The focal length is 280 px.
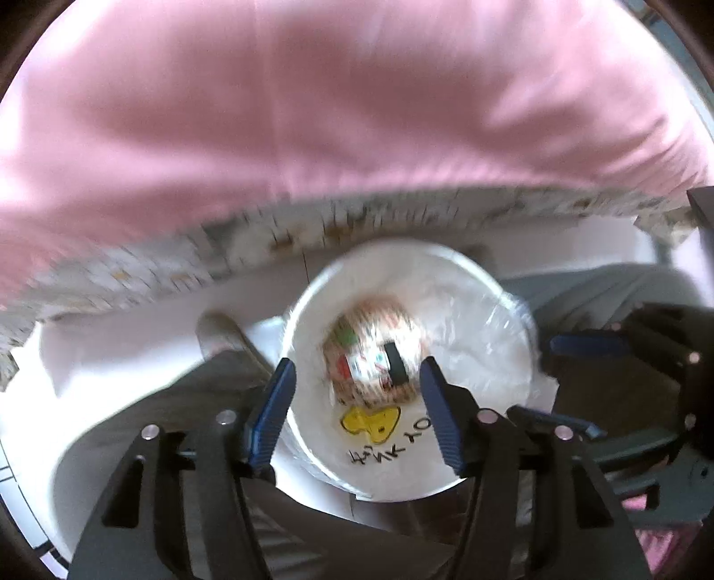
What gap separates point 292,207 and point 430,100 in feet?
0.409

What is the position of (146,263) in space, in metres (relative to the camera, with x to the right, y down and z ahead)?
(-0.160, -0.025, 0.157)

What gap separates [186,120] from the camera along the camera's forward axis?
6.5cm

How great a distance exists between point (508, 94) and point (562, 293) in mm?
275

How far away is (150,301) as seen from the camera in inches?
8.68

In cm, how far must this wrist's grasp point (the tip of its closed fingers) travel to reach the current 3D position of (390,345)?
37.9

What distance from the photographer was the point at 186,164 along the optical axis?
0.266ft

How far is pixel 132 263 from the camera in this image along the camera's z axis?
0.486 ft

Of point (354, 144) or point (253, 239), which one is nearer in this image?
point (354, 144)

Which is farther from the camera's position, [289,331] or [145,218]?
[289,331]

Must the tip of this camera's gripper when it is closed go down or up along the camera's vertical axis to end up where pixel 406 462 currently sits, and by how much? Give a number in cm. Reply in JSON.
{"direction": "down", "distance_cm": 15.8}

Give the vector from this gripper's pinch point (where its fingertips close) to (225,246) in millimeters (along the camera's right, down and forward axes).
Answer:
(-99, -72, 51)

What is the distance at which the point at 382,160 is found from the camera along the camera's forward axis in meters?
0.118

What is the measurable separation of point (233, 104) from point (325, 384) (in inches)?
15.09

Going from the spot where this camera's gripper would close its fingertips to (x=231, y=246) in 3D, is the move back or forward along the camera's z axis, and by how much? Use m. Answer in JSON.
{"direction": "forward", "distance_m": 0.055}

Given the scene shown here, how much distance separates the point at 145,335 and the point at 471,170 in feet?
2.092

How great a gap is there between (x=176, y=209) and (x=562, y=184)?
249 millimetres

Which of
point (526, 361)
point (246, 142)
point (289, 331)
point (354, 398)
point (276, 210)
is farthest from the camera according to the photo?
point (354, 398)

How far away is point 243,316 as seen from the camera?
49.3 centimetres

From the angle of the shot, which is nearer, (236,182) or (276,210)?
(236,182)

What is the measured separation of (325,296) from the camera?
0.867 ft

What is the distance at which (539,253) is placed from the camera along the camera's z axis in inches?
22.65

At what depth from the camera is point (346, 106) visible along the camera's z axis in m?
0.085

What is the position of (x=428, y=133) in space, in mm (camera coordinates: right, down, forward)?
(31, -74, 106)

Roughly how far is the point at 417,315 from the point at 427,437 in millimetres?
225

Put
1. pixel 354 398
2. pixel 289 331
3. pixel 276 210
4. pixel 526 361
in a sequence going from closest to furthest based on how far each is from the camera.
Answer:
pixel 276 210 → pixel 289 331 → pixel 526 361 → pixel 354 398

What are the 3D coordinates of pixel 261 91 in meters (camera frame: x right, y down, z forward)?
(-0.033, -0.068, 0.067)
